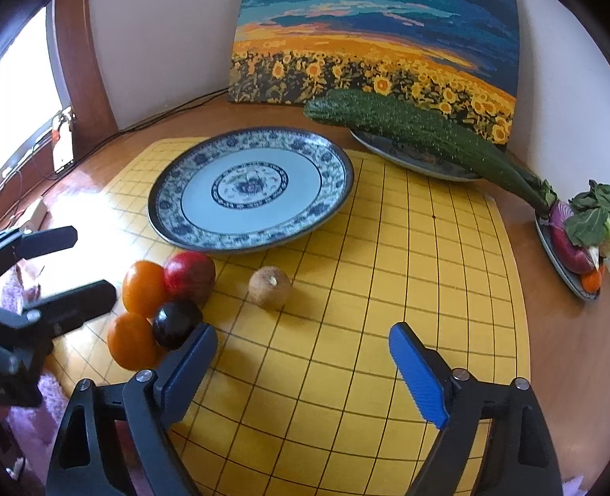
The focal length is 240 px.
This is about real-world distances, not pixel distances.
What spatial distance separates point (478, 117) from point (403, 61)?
140 millimetres

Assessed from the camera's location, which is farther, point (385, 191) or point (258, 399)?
point (385, 191)

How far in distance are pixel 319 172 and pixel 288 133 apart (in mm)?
72

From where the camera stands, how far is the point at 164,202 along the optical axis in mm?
177

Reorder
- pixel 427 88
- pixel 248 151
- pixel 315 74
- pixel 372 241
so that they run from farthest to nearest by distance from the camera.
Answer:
pixel 315 74, pixel 427 88, pixel 248 151, pixel 372 241

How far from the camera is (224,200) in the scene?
187 mm

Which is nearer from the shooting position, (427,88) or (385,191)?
(385,191)

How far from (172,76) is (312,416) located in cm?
60.6

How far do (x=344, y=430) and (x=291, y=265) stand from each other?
10.3 centimetres

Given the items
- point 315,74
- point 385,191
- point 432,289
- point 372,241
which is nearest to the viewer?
point 432,289

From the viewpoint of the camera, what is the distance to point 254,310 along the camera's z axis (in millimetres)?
134

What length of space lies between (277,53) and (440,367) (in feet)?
1.490

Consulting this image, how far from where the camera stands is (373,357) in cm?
11.6

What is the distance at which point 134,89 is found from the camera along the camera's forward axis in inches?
13.52

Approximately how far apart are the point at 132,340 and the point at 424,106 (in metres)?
0.417

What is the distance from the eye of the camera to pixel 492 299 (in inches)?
5.25

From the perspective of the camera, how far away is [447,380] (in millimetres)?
61

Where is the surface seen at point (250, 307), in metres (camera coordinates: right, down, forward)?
(-0.032, 0.035, 0.135)

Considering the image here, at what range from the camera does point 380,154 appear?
21.3cm

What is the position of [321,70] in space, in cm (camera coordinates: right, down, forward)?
(2.6, -28.3, 30.7)

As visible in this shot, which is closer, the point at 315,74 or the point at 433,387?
the point at 433,387

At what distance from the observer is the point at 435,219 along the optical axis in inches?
7.15

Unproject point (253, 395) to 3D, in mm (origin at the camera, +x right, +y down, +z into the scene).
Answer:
(-26, 75, 104)
